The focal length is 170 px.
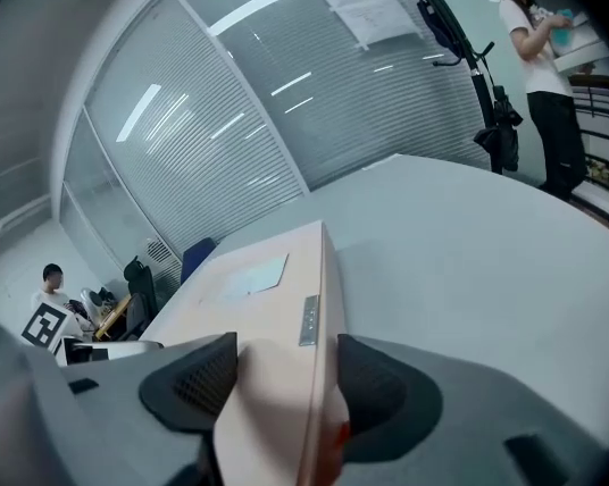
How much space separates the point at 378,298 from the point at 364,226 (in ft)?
0.566

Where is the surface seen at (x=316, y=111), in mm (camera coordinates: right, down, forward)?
(63, -562, 637)

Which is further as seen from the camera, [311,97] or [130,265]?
[130,265]

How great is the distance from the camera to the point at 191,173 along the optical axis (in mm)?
781

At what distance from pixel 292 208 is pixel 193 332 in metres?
0.636

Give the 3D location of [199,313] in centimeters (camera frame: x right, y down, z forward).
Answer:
(-9.8, 6.7, 13.4)

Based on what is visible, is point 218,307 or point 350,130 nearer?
point 218,307

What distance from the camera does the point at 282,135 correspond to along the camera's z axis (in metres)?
0.695

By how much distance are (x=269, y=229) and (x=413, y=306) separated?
517mm

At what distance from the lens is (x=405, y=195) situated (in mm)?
346

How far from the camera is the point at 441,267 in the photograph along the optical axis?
0.171 metres

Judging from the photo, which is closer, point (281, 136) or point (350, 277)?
point (350, 277)

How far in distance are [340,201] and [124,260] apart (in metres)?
2.060

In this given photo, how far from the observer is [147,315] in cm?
88.5

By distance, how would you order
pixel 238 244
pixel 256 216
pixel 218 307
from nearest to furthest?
pixel 218 307 → pixel 238 244 → pixel 256 216

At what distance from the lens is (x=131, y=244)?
41.87 inches

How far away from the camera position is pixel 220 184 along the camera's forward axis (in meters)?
0.814

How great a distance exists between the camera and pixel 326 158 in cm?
73.9

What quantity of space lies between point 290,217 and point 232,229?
501 mm

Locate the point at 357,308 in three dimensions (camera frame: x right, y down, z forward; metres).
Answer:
(0.062, 0.074, 0.186)

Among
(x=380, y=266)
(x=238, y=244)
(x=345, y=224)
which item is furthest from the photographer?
(x=238, y=244)

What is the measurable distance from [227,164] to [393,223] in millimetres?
803

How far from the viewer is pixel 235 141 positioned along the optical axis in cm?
70.7
